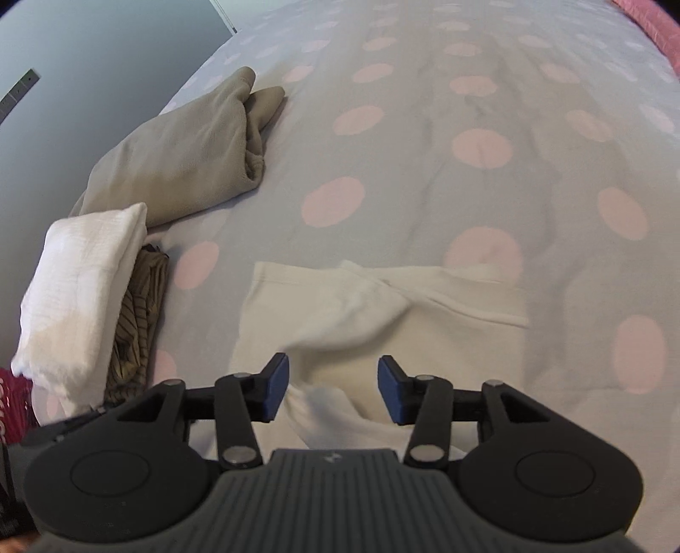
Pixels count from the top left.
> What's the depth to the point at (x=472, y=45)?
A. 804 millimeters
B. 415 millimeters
B
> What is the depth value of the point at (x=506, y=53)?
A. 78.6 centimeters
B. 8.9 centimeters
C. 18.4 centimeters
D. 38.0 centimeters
D
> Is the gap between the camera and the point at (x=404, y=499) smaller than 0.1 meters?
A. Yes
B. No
A
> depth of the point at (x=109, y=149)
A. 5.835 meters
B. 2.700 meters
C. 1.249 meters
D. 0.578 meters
C
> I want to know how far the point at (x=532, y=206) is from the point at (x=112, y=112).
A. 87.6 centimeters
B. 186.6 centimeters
B
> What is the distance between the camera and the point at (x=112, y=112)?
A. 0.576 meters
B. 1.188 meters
B
